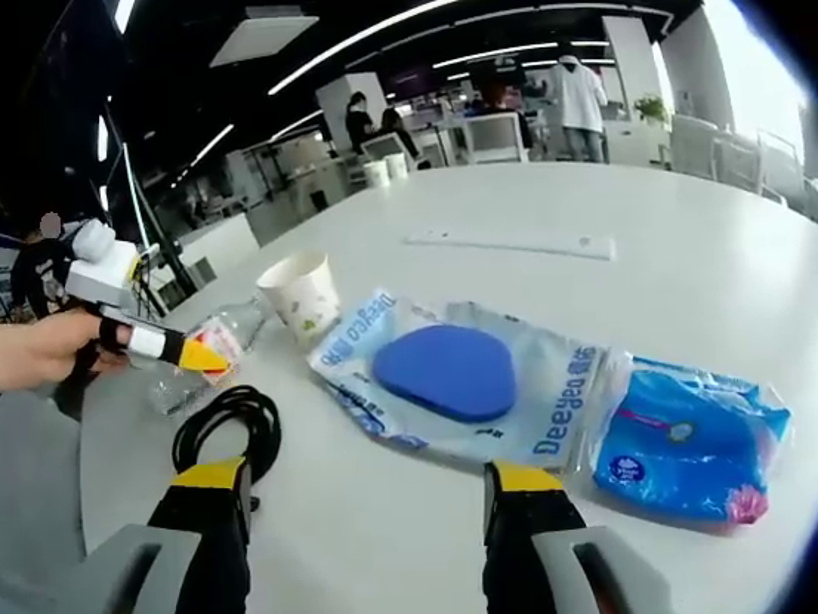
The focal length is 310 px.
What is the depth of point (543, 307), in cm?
23.9
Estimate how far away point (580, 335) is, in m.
0.198
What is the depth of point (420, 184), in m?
0.787
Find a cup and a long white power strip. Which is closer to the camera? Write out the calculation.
Cup: pixel (298, 286), depth ≈ 24.6 cm
Long white power strip: pixel (564, 244), depth ≈ 30.7 cm
Compare the depths: 24.6 < 30.7
Closer to the camera: cup
